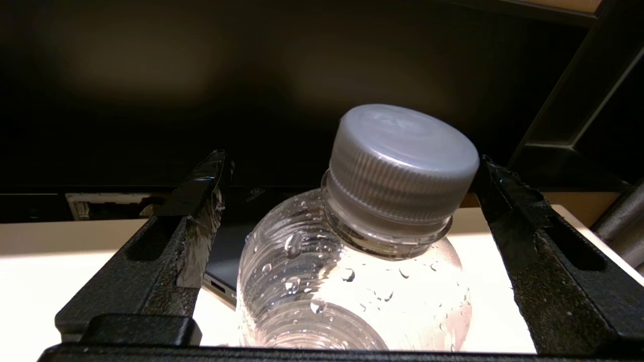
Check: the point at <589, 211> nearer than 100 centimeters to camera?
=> Yes
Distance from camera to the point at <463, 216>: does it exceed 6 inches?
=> Yes
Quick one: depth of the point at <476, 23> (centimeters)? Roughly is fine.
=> 39 centimeters
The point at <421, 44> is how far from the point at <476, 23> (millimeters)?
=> 71 millimeters
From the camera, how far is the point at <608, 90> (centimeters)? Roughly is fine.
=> 66 centimeters
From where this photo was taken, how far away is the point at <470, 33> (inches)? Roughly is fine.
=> 16 inches
